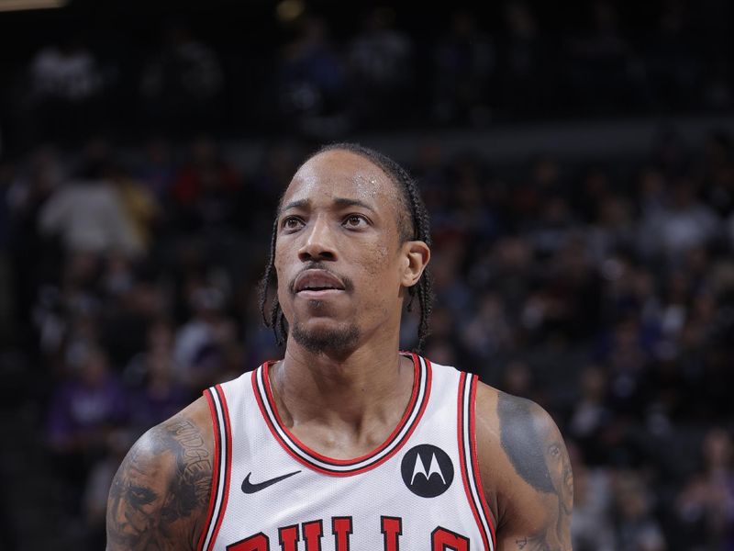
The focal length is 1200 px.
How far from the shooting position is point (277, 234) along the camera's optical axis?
10.4 ft

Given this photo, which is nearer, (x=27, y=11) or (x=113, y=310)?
(x=113, y=310)

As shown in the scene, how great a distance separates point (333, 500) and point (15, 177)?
1029 cm

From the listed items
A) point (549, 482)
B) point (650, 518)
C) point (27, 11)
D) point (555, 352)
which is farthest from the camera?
point (27, 11)

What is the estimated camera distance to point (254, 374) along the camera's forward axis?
10.5 feet

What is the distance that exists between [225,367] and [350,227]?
6010 millimetres

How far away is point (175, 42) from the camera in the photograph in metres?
12.5

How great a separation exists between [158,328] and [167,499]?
6557 mm

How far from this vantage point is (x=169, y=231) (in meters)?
11.5

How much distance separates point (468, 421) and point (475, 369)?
230 inches

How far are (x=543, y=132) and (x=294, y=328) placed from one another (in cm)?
1032

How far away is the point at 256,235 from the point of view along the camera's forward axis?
37.3ft

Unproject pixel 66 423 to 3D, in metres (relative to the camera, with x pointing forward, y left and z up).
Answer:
(9.38, 2.35, -1.16)

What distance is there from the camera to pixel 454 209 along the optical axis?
428 inches

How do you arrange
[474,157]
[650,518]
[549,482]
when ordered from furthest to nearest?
1. [474,157]
2. [650,518]
3. [549,482]

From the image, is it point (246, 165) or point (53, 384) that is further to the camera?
point (246, 165)

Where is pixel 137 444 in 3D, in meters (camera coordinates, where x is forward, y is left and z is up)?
(2.95, 0.56, -0.41)

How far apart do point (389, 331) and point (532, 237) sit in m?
7.70

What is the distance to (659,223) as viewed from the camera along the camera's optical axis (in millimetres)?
10578

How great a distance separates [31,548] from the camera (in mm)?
9453

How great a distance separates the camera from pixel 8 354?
35.4 feet

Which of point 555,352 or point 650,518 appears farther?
point 555,352

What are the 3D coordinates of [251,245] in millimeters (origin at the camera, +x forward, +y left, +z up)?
(11219, 1078, 279)
